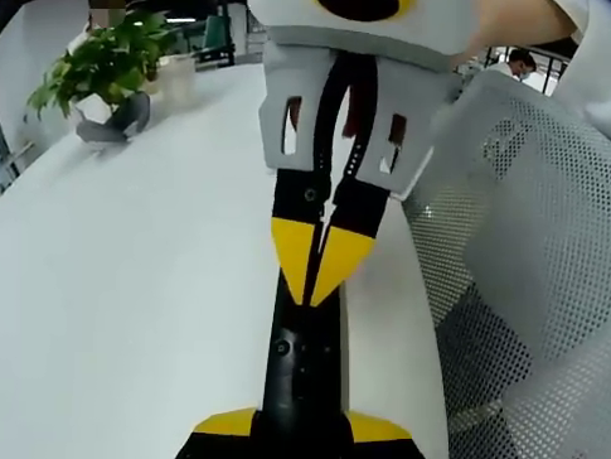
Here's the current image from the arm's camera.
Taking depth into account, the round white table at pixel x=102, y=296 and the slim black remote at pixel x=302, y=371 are 0.173 m apart.
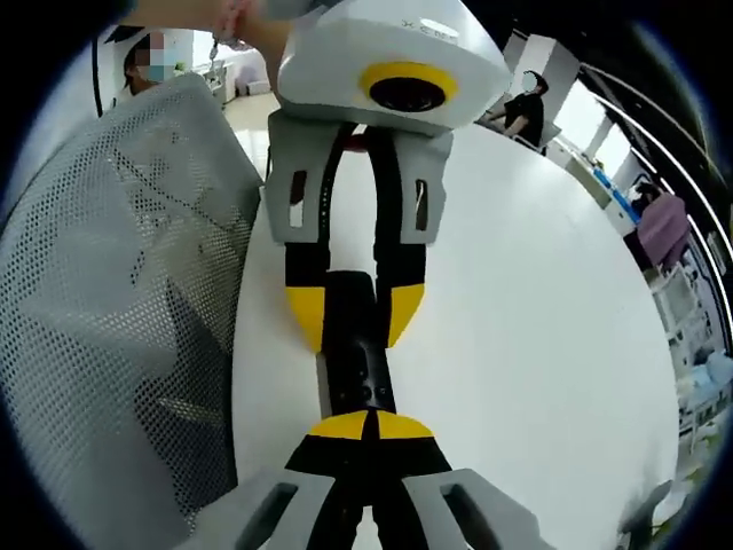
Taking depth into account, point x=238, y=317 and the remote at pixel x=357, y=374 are 0.092 m apart.
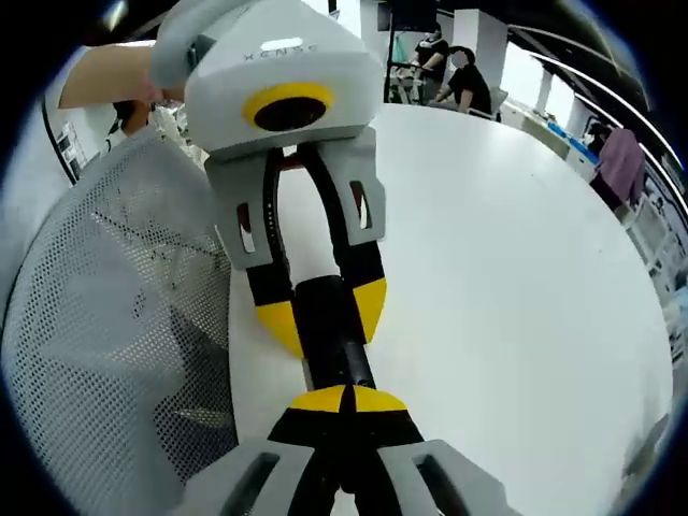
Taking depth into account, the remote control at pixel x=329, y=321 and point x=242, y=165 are 0.115 m apart.
